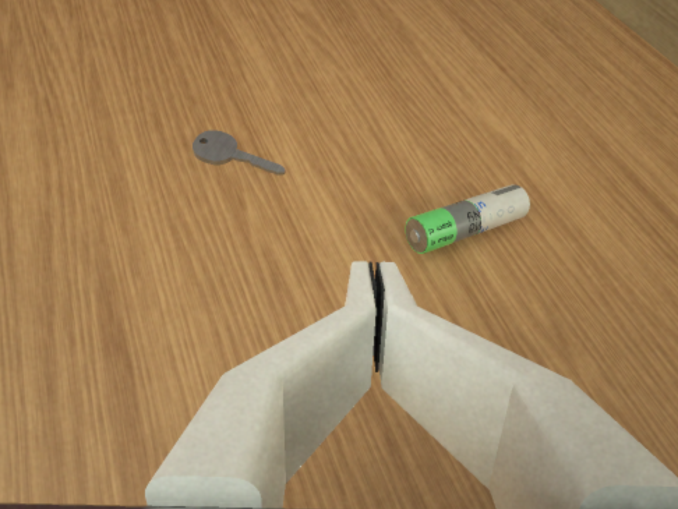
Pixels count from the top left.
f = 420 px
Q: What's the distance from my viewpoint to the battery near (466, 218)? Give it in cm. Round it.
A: Looks like 20 centimeters.
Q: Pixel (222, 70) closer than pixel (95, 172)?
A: nope
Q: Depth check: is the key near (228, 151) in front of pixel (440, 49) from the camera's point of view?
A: yep
